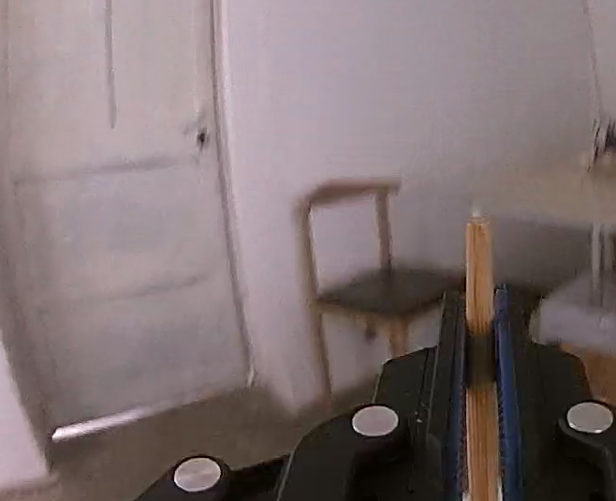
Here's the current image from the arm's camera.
Q: Could you check which is nearer to the camera, pixel (441, 230) or pixel (608, 134)? Tell me briefly.
A: Pixel (608, 134), by the look of it.
Q: Could you check which is nearer to the camera, pixel (377, 210) or pixel (117, 491)? Tell me briefly.
A: Pixel (117, 491), by the look of it.
Q: Could you check which is nearer to the camera, pixel (359, 87) or pixel (575, 218)? Tell me briefly.
A: Pixel (575, 218), by the look of it.
Q: At what distance from the camera does pixel (491, 120) appear, in m? Tell me briefly.
A: Estimated at 2.12 m.
Q: What is the Euclidean distance between pixel (117, 491) and pixel (608, 134), in m? Tell me briefly.
A: About 1.84 m apart.
